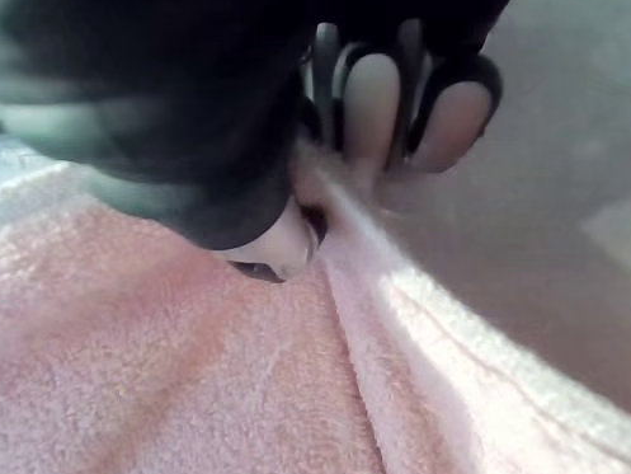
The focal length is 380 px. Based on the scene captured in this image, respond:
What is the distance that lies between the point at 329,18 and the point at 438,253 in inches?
3.09

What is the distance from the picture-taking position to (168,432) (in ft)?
0.324

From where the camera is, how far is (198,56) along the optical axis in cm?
4.9

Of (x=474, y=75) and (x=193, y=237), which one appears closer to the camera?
(x=193, y=237)

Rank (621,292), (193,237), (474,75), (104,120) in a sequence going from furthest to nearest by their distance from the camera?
(621,292), (474,75), (193,237), (104,120)

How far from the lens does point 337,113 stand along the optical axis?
0.099m

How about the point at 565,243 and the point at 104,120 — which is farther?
the point at 565,243

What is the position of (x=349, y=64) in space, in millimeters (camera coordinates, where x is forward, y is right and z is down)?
(92, 8, -41)

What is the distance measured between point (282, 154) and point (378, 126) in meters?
0.039

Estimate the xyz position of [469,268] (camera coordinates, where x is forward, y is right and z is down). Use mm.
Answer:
(129, 50, 10)

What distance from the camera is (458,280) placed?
0.128m

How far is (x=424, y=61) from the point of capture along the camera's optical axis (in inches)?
3.78

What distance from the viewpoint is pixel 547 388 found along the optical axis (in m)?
0.107

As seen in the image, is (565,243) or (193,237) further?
(565,243)

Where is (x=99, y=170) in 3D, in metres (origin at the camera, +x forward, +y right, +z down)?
(0.058, -0.034, -0.010)

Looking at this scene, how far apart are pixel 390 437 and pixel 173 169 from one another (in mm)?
89

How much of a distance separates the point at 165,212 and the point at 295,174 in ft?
0.129

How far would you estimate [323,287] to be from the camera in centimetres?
11.6

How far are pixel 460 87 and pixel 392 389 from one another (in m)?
0.080

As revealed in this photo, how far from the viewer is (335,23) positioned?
8.4cm

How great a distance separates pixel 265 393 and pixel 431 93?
3.55 inches

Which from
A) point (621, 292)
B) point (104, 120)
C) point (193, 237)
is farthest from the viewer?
point (621, 292)

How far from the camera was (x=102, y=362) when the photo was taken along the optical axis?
0.314ft
